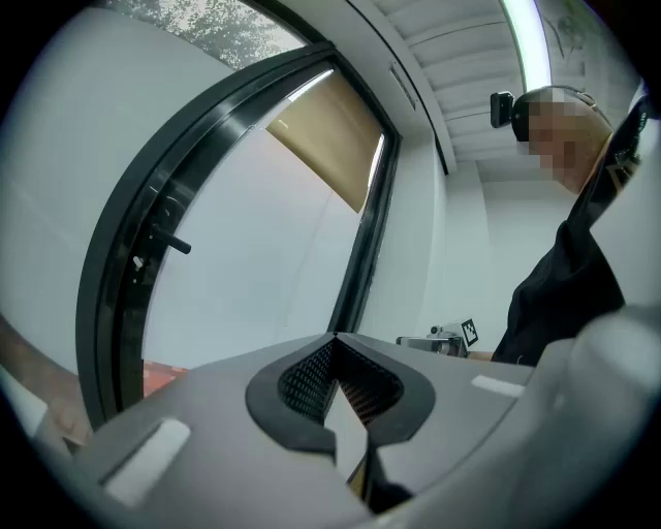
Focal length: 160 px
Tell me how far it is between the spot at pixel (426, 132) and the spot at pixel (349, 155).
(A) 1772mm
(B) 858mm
(B)
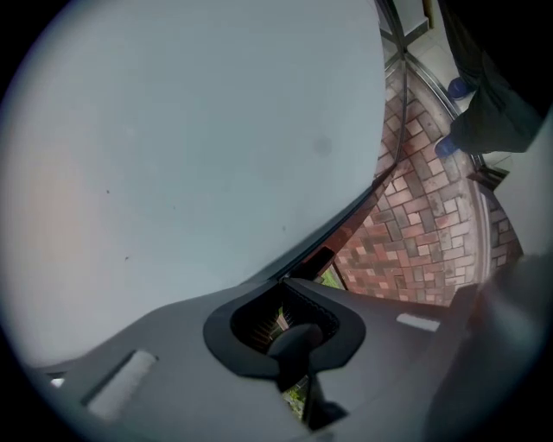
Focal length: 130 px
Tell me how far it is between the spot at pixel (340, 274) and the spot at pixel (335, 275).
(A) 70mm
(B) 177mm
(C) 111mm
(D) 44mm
(A)
